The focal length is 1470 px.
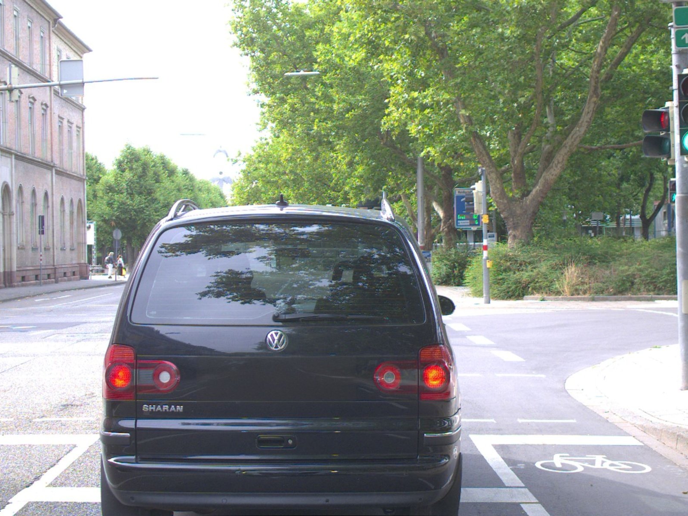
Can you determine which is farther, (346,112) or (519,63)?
(346,112)

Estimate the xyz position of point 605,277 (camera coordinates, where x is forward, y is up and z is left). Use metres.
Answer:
(37.60, -0.48, -6.64)

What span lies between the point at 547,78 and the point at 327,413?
3254 centimetres

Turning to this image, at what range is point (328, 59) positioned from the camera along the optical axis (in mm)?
59292

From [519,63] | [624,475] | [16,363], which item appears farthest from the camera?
[519,63]

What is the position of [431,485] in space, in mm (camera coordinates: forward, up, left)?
(6408, -982, -379)

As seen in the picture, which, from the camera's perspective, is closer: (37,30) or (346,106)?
(346,106)

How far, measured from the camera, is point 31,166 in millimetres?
65479

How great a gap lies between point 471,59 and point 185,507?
32.7 m

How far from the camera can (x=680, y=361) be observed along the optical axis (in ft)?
59.0

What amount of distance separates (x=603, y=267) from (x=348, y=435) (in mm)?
31594

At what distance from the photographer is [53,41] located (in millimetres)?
71403

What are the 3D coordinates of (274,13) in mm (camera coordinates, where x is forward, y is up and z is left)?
(57662, 9535, 2730)

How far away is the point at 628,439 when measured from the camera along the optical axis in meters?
11.8

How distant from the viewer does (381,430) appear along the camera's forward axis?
21.5 feet

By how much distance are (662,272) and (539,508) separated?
28425mm

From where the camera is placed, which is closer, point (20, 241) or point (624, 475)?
point (624, 475)

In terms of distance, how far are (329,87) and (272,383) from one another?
178ft

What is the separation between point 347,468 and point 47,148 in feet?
215

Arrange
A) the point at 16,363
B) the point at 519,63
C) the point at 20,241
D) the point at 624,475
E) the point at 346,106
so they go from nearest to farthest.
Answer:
the point at 624,475
the point at 16,363
the point at 519,63
the point at 346,106
the point at 20,241

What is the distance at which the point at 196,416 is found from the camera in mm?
6477

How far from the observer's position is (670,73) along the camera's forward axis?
155ft

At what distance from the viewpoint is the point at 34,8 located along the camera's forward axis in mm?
66762
